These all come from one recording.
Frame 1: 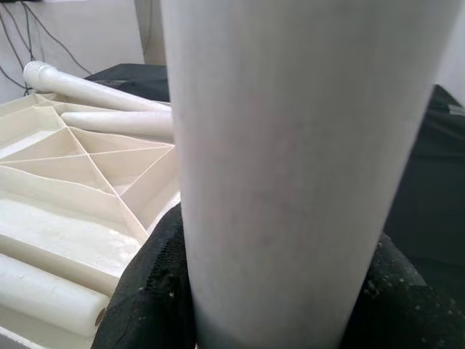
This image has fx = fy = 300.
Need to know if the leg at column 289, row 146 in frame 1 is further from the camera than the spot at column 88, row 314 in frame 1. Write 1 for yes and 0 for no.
0
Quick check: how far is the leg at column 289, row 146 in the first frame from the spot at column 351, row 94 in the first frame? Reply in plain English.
In the real scene, the leg at column 289, row 146 in the first frame and the spot at column 351, row 94 in the first frame are separated by 0.011 metres, point to point.
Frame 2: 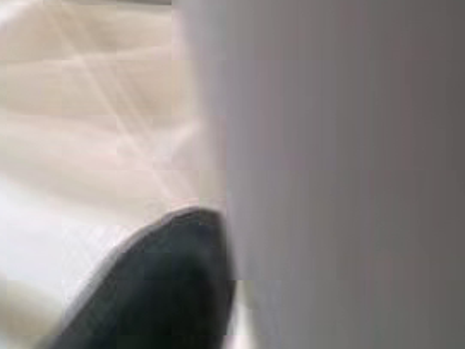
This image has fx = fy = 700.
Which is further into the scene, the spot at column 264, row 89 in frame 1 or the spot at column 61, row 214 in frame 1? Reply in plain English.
Comparing the spot at column 61, row 214 in frame 1 and the spot at column 264, row 89 in frame 1, the more distant object is the spot at column 61, row 214 in frame 1.
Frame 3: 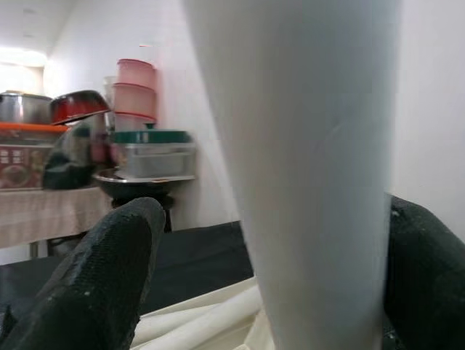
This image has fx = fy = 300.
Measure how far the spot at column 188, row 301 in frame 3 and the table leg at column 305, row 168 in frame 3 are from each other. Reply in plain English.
The estimated distance from the table leg at column 305, row 168 in frame 3 to the spot at column 188, row 301 in frame 3 is 0.491 metres.
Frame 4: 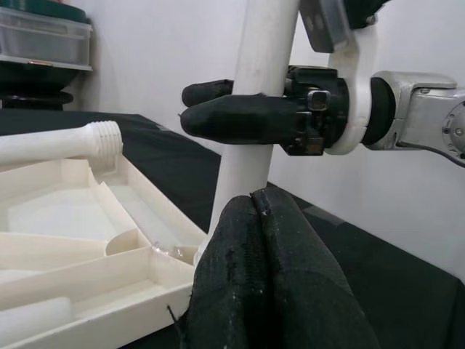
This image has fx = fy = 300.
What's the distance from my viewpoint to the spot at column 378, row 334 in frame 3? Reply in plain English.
The depth of the spot at column 378, row 334 in frame 3 is 0.065 metres.
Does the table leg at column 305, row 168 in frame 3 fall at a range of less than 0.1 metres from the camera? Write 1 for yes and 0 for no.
1
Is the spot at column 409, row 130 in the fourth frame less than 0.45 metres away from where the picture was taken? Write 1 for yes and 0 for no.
1
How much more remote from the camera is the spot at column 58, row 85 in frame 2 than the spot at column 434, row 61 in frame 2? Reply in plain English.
Measured from the camera, the spot at column 58, row 85 in frame 2 sits behind the spot at column 434, row 61 in frame 2 by 0.279 metres.
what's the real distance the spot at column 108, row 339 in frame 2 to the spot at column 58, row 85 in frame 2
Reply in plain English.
Between the spot at column 108, row 339 in frame 2 and the spot at column 58, row 85 in frame 2, the distance is 0.270 metres.
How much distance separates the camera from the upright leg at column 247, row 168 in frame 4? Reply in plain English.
The camera sees the upright leg at column 247, row 168 in frame 4 at a depth of 0.204 metres.
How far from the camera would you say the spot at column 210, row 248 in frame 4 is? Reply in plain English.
Relative to the camera, the spot at column 210, row 248 in frame 4 sits at a depth of 0.073 metres.
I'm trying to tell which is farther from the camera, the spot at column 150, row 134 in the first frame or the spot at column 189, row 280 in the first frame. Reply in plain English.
Measured from the camera, the farther of the spot at column 150, row 134 in the first frame and the spot at column 189, row 280 in the first frame is the spot at column 150, row 134 in the first frame.
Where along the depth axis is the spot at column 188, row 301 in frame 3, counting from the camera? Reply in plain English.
The z-distance from the camera to the spot at column 188, row 301 in frame 3 is 0.488 metres.
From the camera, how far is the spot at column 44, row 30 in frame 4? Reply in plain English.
The range from the camera to the spot at column 44, row 30 in frame 4 is 0.918 metres.
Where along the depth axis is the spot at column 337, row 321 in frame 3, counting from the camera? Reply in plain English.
Relative to the camera, the spot at column 337, row 321 in frame 3 sits at a depth of 0.066 metres.
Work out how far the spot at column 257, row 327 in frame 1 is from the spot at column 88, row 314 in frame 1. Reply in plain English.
The segment joining the spot at column 257, row 327 in frame 1 and the spot at column 88, row 314 in frame 1 has a length of 0.135 metres.
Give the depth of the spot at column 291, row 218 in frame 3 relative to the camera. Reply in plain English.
Relative to the camera, the spot at column 291, row 218 in frame 3 sits at a depth of 0.061 metres.
